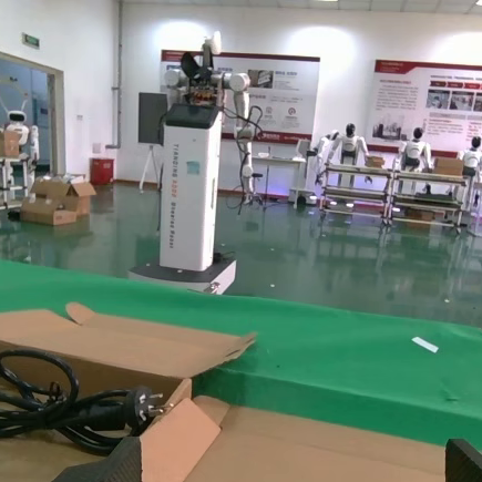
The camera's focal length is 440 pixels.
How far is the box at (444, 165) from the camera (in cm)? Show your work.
Physical size ≈ 36.5 cm
Opposite edges: (434, 164), (463, 168)
Size in pixels = sqrt((463 - 434)^2 + (168 - 164)^2) = 29 px
Distance from the camera = focal length * physical size / size in pixels = 440 * 36.5 / 29 = 553.8 cm
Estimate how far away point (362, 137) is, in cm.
620.1
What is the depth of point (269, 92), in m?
6.314
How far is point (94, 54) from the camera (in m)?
6.427
